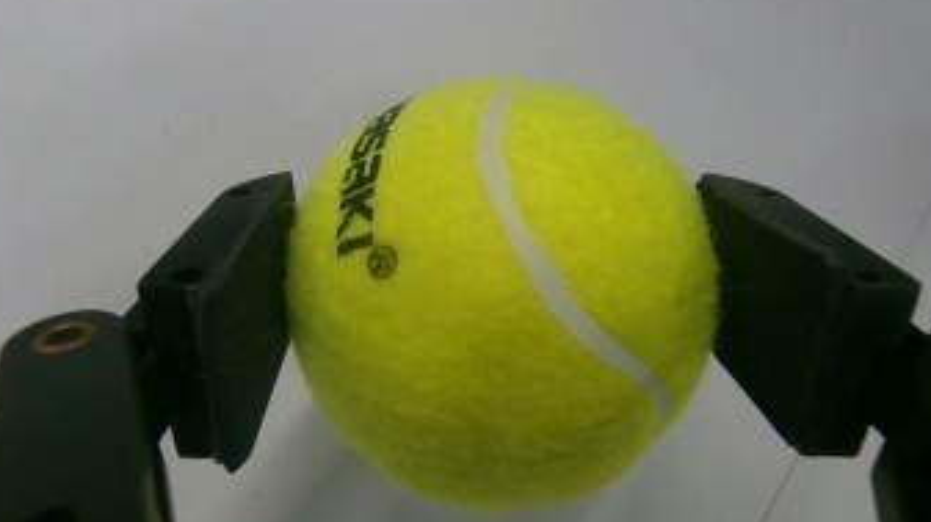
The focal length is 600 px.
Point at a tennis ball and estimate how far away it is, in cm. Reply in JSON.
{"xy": [501, 261], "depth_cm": 6.2}
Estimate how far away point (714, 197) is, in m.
0.10
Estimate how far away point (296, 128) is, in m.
0.17
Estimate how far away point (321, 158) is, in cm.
16.9
